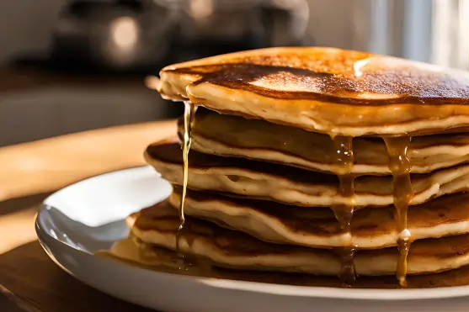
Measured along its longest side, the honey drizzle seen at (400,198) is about 5 cm.
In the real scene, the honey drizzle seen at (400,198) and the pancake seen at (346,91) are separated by 4 cm, point to point.
